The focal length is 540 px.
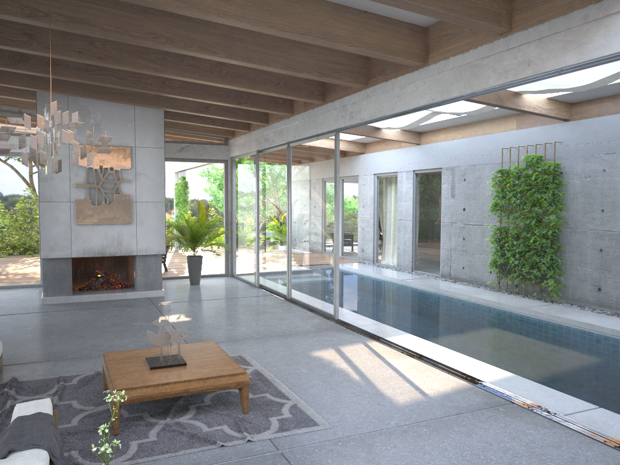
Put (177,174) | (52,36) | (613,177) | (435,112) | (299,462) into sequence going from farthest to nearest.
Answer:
(177,174) > (435,112) > (613,177) > (52,36) > (299,462)

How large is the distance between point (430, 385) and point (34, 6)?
5171 millimetres

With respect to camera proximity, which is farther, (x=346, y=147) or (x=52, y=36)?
(x=346, y=147)

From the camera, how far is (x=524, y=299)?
9469mm

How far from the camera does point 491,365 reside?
18.6 ft

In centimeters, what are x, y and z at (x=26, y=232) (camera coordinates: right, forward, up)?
(-566, 1071, -1)

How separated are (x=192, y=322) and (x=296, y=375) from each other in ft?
9.21

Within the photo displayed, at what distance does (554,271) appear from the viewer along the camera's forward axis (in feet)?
30.1

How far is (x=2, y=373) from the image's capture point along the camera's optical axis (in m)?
5.36

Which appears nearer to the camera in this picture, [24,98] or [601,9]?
[601,9]

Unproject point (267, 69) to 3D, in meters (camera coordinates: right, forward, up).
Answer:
(-0.49, 6.14, 1.87)

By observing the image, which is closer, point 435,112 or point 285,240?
point 285,240

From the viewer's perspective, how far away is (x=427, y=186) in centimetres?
1266

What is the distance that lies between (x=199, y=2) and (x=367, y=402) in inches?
146

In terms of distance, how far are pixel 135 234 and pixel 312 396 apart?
19.2ft

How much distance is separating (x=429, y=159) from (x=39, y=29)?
8632 mm

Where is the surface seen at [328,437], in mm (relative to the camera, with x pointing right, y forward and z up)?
(135, 3928, -1499)

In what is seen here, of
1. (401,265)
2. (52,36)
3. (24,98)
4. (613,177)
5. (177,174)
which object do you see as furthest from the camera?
(401,265)

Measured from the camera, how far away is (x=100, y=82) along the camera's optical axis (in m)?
7.51

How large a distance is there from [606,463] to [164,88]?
6.97 m

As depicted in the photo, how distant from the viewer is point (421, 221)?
12904 millimetres

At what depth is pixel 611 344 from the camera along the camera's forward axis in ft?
22.2

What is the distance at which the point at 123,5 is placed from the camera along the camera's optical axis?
5.39 meters
